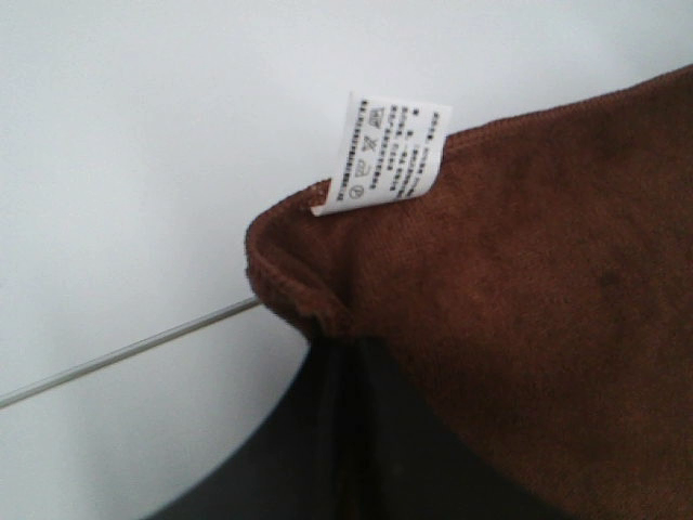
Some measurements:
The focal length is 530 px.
Range to the spot at (68, 381) (centimeters)? A rough figure will do.
Its depth is about 22 cm.
From this vantage point, how far off is the spot at (20, 249) (centimeters)? A rough figure will do.
24 cm or so.
Depth reading at the spot at (184, 345) (centimeters)? A rough figure will do.
22 cm, roughly.
How far away does the spot at (91, 502) sit from the point where this was shot (centimeters)? A rough figure will do.
Its depth is about 20 cm.
What distance is the spot at (21, 190) from the camera at (centimeters)? A rough figure will do.
I'd estimate 26 cm.
camera to the spot at (128, 143) distance pls
(Unit: centimeters) A rough figure will do.
Somewhere near 27 cm.
